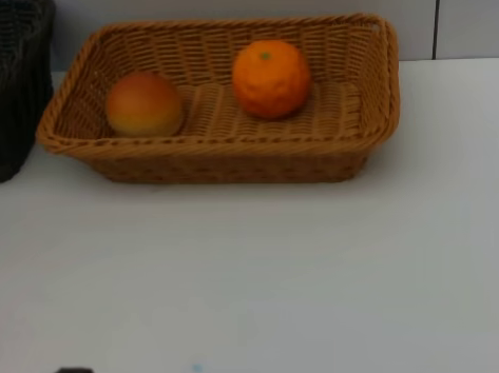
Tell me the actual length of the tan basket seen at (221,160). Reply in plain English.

End to end, the tan basket seen at (221,160) spans about 28.8 centimeters.

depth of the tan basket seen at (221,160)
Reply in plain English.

Looking through the camera, the tan basket seen at (221,160) is about 51.8 centimeters away.

